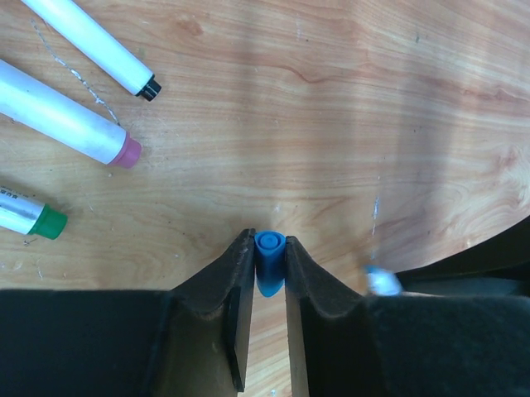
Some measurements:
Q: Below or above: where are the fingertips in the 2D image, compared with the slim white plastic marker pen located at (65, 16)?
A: Below.
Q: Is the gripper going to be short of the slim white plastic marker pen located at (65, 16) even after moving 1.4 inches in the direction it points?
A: No.
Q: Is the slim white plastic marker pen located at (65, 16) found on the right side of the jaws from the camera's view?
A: No.
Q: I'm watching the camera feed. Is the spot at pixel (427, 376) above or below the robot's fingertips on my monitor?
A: Below.
